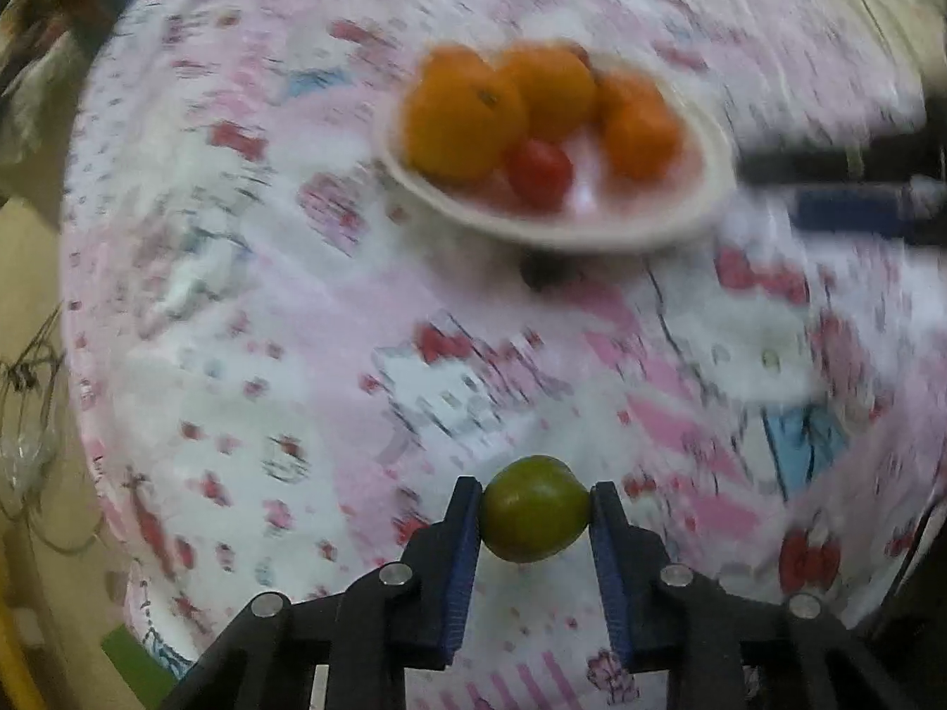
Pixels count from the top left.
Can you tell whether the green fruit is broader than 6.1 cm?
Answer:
no
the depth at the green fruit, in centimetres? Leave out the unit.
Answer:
11.0
